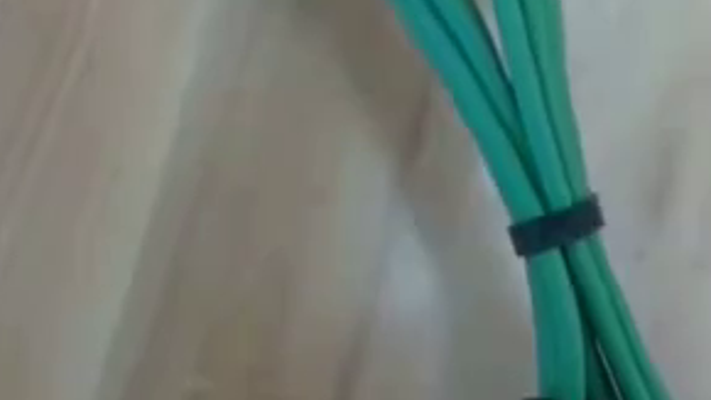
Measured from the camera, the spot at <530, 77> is 9.8 cm away.
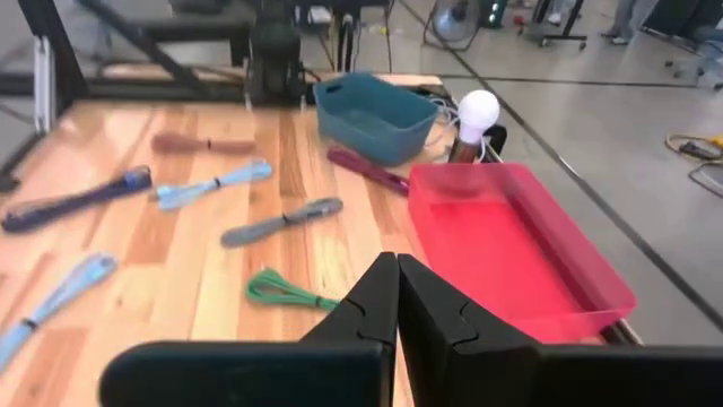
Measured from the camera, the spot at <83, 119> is 62.2 cm away.
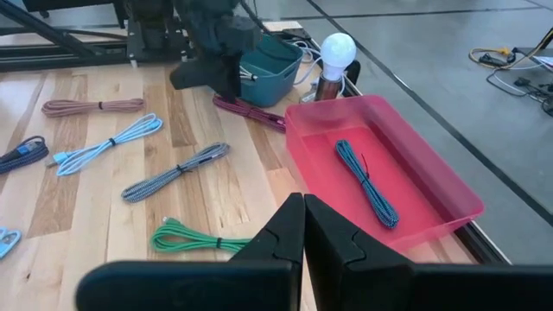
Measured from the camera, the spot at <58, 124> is 46.7 cm away.
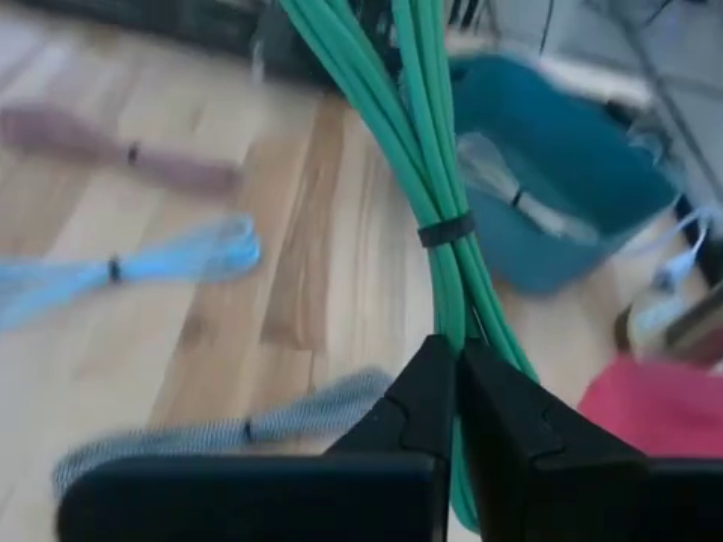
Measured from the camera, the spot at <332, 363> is 29.2 cm away.
